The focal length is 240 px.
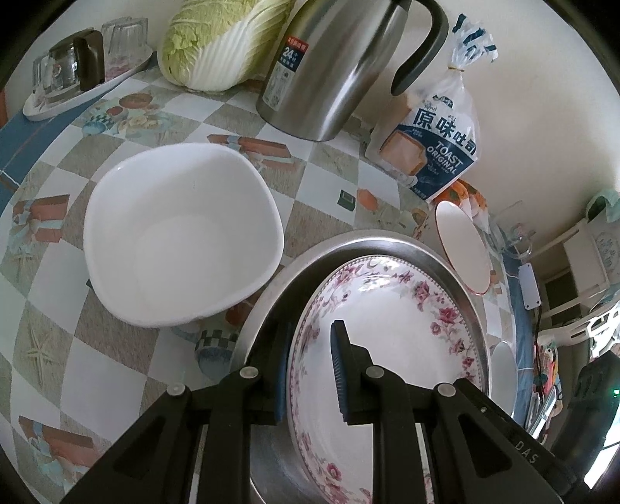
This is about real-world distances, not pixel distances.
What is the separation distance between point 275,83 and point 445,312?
11.76 inches

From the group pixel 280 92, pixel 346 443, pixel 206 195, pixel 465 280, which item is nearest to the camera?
pixel 346 443

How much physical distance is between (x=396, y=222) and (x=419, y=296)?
0.440ft

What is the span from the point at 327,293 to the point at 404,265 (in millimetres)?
67

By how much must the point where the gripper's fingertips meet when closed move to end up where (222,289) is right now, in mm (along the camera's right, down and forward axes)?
(-62, -18, 32)

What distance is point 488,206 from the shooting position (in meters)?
0.467

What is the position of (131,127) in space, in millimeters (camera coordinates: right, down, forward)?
(-198, -155, 175)

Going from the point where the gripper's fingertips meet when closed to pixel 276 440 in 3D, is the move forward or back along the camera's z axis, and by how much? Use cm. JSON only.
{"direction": "back", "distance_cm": 4.9}

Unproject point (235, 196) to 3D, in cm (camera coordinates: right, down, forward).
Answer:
(-4.7, -4.5, 14.4)

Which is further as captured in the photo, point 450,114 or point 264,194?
point 450,114

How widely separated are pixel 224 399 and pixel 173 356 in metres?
0.096

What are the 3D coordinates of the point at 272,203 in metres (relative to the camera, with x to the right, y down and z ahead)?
(-0.021, -0.037, 0.134)

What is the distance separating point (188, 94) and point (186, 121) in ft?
0.231

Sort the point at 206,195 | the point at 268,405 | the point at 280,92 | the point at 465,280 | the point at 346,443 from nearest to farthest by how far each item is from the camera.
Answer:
the point at 268,405 → the point at 346,443 → the point at 206,195 → the point at 465,280 → the point at 280,92

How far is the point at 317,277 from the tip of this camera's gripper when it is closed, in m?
0.029

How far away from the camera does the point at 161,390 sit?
11.9 centimetres

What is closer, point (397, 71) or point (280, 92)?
point (397, 71)

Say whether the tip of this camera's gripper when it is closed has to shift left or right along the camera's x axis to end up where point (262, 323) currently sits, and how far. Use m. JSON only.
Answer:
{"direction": "left", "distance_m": 0.021}

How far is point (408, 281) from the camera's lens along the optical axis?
0.537ft

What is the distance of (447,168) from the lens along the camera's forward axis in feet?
0.864

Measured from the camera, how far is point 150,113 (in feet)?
0.629

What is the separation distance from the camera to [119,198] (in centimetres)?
10.8

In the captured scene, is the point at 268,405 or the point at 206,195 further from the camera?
the point at 206,195

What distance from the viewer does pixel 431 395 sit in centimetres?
6.7

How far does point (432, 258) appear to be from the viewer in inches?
6.89

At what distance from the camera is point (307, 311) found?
11.5 centimetres

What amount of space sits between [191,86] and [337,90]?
187 millimetres
